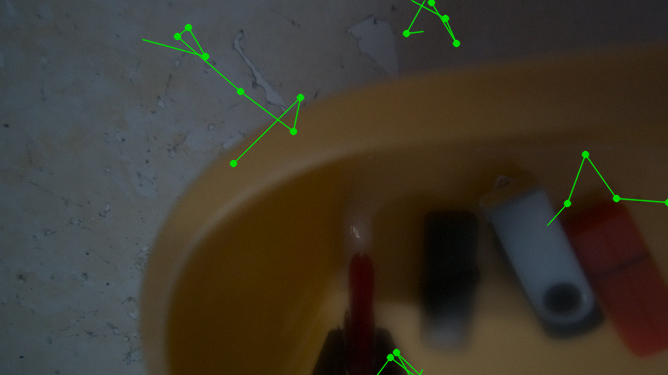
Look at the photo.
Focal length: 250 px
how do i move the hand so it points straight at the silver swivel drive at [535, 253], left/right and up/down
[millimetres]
Right by 57 millimetres, up by 39 millimetres.
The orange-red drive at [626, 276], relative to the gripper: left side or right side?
Right.
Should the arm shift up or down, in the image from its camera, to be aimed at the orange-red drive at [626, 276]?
Up.
